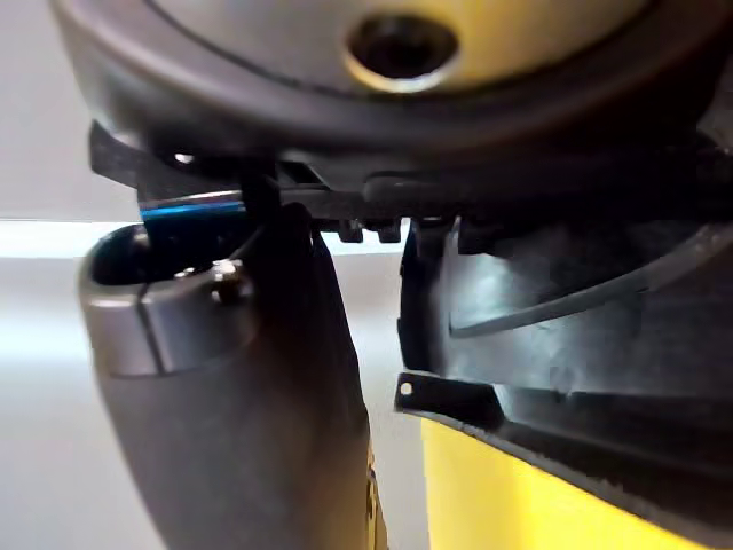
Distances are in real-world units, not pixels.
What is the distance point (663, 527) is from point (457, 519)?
139 millimetres

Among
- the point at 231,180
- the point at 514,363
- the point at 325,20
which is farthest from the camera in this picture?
the point at 514,363

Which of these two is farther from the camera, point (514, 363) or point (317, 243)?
point (514, 363)

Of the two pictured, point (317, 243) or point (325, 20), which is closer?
point (325, 20)

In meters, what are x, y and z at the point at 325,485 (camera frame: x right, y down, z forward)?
(-0.010, 0.042, 0.071)

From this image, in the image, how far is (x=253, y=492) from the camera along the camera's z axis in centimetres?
6.1

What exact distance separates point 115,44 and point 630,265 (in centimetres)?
10.7

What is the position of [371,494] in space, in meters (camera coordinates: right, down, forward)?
(-0.001, 0.058, 0.094)

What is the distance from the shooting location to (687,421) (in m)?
0.065

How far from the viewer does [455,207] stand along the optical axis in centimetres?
8.0

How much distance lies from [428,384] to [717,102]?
133 mm

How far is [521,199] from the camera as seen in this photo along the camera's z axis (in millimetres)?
71

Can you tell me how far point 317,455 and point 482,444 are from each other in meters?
0.094

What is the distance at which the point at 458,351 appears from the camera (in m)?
0.151

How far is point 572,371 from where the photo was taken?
96 millimetres

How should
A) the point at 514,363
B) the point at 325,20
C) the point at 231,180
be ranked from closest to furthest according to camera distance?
the point at 325,20 < the point at 231,180 < the point at 514,363

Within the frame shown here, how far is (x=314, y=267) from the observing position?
0.069 metres

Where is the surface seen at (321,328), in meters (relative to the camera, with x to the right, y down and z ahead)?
(-0.010, 0.009, 0.068)

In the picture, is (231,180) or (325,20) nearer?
(325,20)

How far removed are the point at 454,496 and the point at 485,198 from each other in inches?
6.51

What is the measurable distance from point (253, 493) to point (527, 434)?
80 millimetres

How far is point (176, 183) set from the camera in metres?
0.061

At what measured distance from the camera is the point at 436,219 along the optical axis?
0.352 ft
